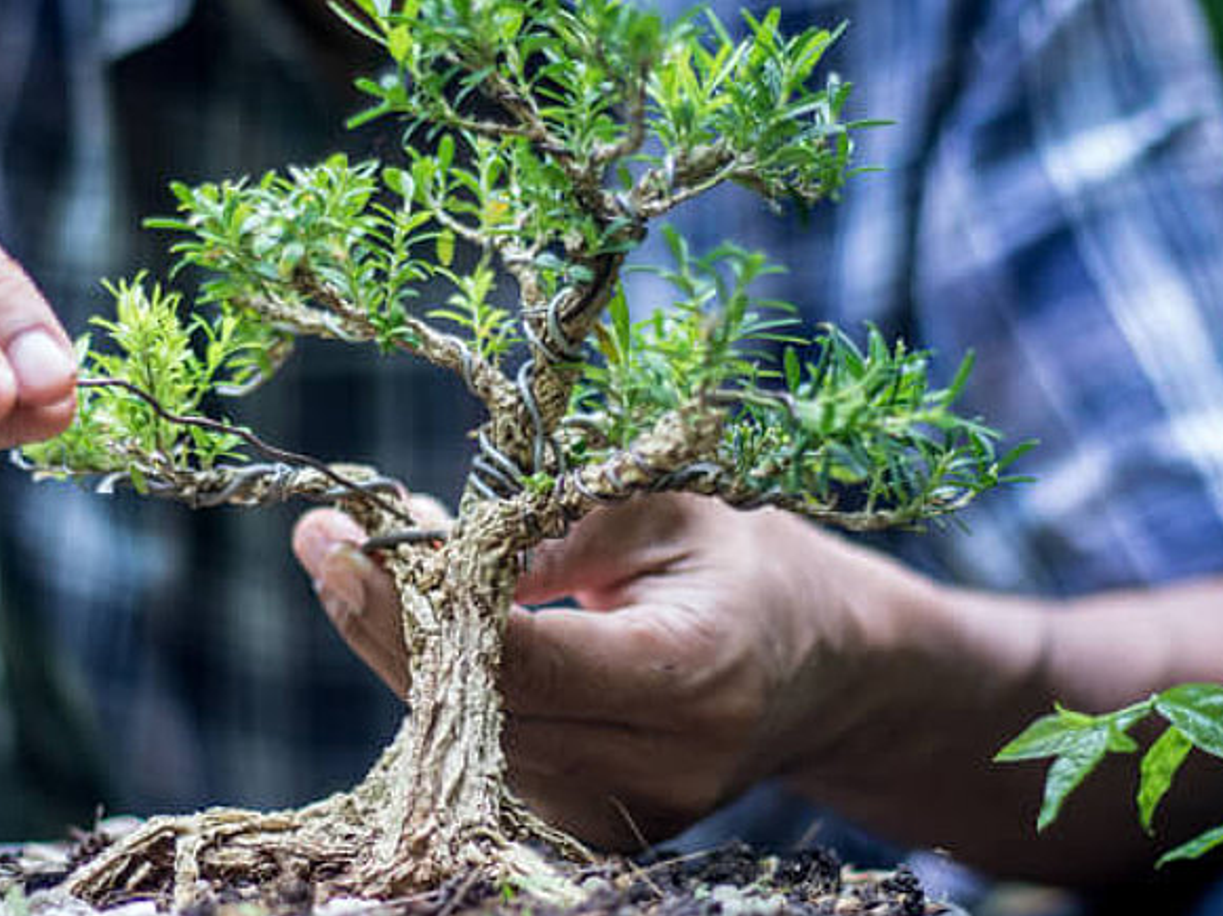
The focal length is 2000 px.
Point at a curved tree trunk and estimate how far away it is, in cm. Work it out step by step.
Position in the image: (449, 712)
Opposite edges: (428, 885), (478, 514)
Span in the image = sqrt((478 - 428)**2 + (885 - 514)**2) = 374 px
Actual span ~ 11.0 cm
Depth = focal length * actual span / span in the image = 2000 * 11.0 / 374 = 58.8 cm
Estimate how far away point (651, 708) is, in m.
0.637
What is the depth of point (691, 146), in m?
0.552
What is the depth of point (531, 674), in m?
0.613
